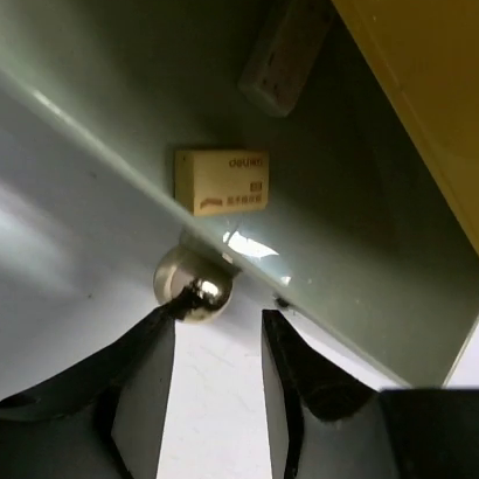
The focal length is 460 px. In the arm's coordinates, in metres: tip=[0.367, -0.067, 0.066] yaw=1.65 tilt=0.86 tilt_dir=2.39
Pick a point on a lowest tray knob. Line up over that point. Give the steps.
Lowest tray knob: at (193, 284)
Where the gripper would land: (133, 273)
Gap right in the picture ~ -0.014 m (measured in the arm's xy plane; from this camera angle, the point appears right of the landing spot)
Gap up in the picture ~ 0.018 m (measured in the arm's xy plane; from this camera angle, the point appears below the landing spot)
Picture right, in the arm's axes = (cos(yaw), sin(yaw)) = (cos(1.65), sin(1.65)) = (-0.079, 0.997)
Picture up, in the arm's axes = (-sin(yaw), cos(yaw)) = (-0.997, -0.079)
Move = gap right * picture right + gap up * picture up = -0.014 * (-0.079, 0.997) + 0.018 * (-0.997, -0.079) = (-0.017, -0.015) m
Goal = tip + move = (0.367, -0.067) + (-0.017, -0.015) = (0.350, -0.082) m
Distance to move = sqrt((-0.017)**2 + (-0.015)**2) = 0.023 m
Already lined up (within 0.02 m)? 0.023 >= 0.02, so no
